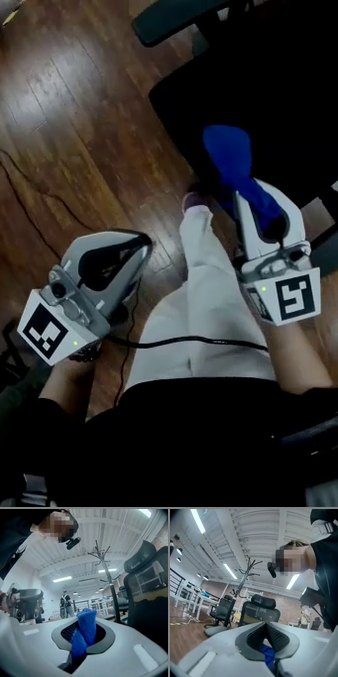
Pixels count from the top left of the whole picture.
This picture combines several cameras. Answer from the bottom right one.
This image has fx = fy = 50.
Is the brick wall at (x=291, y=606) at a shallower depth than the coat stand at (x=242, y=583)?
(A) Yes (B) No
(B)
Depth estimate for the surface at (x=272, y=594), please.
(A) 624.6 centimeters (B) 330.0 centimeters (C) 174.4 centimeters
(B)
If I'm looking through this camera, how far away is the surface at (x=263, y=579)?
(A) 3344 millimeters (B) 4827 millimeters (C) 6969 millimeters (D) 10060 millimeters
(A)
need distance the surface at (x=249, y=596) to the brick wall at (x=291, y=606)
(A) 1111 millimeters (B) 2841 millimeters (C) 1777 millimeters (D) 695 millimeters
(B)
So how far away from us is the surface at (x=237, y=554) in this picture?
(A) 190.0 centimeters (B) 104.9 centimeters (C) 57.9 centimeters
(A)
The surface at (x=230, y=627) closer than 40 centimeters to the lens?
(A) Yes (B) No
(B)
